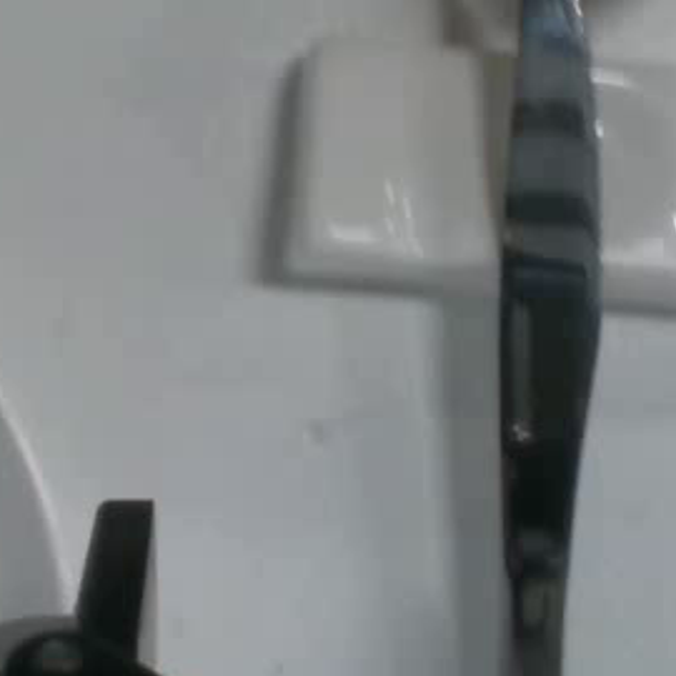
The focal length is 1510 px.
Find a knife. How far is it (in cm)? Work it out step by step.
Pixel: (549, 321)
Edges: (501, 338), (597, 338)
Size in pixels = 597 − 501 = 96 px
Real size ≈ 1.6 cm
Distance = focal length × real size / size in pixels = 1510 × 1.6 / 96 = 25.2 cm
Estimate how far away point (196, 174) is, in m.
0.28
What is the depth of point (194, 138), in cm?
27.6
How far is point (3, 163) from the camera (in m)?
0.28
